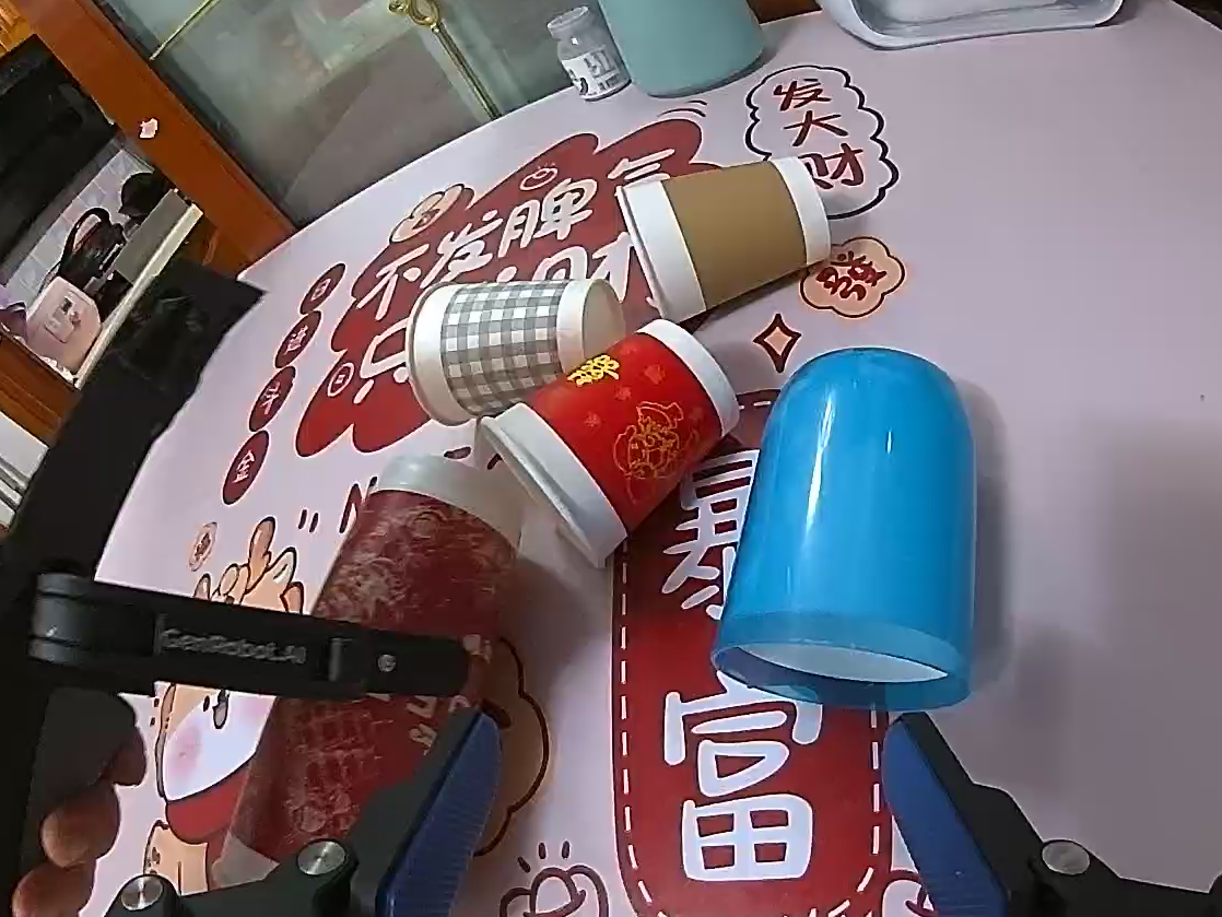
Would cropping away the right half of the photo leave the blue plastic cup at pixel (849, 602) in it?

no

Starting from the centre of the picture, which direction leads toward the blue plastic cup at pixel (849, 602), right or left?

right

Scanning the photo bottom row first and moving up, which gets encountered later, the teal jar or the red paper cup at pixel (600, 445)?

the teal jar

In a nearest-first ordering of the blue plastic cup at pixel (849, 602) and the teal jar by distance from the camera, would placing the teal jar first be wrong or correct?

wrong

For the teal jar and the brown cup at pixel (721, 233) to be equally far from the camera by moving only the teal jar, should the teal jar go toward the camera or away from the camera?

toward the camera

